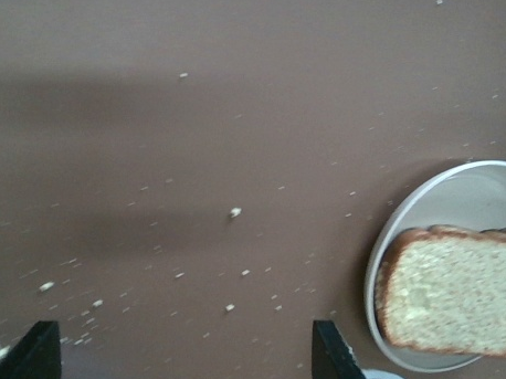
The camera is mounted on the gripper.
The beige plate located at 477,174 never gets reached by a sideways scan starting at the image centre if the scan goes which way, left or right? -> left
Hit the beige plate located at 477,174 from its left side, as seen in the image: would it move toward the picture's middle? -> no
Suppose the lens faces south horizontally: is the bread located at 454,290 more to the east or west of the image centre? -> west
